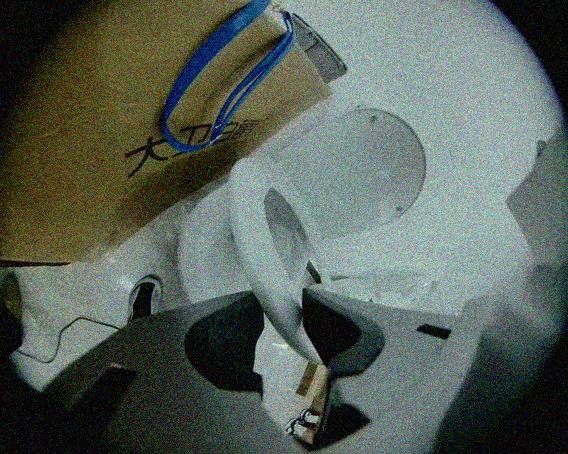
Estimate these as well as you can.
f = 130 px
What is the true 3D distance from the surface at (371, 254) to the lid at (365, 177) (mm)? 653 mm
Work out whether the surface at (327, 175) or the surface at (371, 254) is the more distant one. the surface at (371, 254)
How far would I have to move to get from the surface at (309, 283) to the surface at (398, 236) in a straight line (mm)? 835 mm
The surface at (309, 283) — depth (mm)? 1174 mm
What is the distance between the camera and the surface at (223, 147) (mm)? 347 mm
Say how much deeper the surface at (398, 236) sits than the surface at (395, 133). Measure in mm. 386 mm
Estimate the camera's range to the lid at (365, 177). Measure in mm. 345 mm
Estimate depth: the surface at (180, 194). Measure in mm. 451 mm
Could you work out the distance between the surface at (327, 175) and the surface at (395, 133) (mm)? 225 mm
